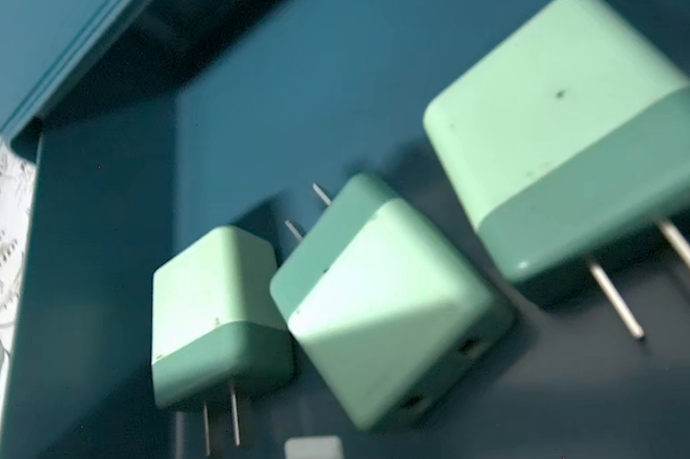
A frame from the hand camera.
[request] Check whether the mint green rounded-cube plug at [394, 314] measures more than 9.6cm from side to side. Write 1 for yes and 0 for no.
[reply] 0
